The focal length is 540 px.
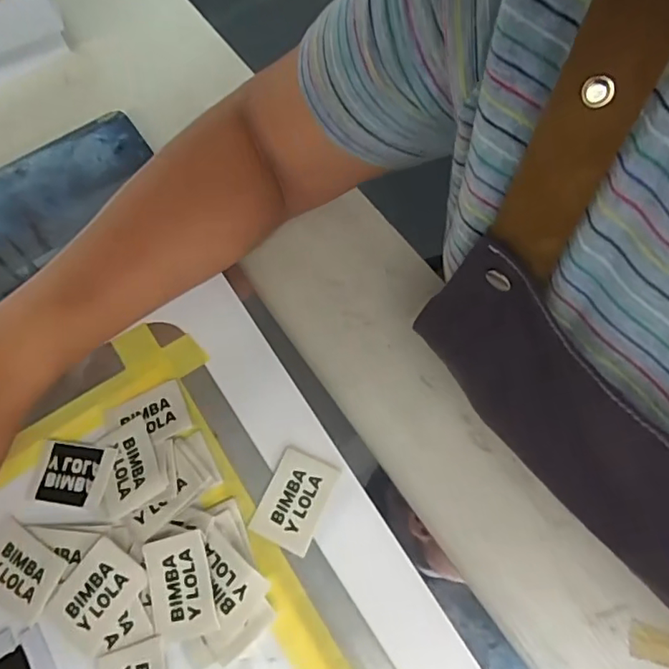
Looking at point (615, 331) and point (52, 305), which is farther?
point (52, 305)

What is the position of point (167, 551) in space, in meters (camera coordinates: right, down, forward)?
(-0.087, 0.113, 0.285)

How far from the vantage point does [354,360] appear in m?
0.36

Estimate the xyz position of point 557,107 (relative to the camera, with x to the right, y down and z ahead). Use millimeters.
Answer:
(81, -83, 195)

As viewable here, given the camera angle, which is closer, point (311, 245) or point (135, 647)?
point (135, 647)

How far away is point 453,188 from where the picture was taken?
268 mm

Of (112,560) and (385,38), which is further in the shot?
(112,560)

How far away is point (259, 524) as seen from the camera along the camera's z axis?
0.989 feet

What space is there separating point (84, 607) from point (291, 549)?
0.357 feet

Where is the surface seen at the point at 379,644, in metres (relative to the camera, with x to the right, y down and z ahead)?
(0.023, 0.157, 0.285)

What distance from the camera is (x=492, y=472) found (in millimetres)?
331

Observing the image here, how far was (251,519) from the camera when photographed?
302 millimetres

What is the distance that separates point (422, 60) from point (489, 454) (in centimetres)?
22.5

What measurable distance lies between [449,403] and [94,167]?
31.3cm

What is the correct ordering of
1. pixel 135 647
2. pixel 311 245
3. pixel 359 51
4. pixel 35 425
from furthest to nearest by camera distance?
pixel 311 245, pixel 35 425, pixel 135 647, pixel 359 51

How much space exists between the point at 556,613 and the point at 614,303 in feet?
0.61

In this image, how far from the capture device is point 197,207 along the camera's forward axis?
0.31 m

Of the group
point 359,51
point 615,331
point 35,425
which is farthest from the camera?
point 35,425

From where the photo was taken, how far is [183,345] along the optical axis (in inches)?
13.56

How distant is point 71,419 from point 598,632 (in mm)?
319

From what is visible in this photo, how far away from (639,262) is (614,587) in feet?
0.65

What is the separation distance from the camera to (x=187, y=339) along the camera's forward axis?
346 mm

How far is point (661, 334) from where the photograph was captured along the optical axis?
211 mm
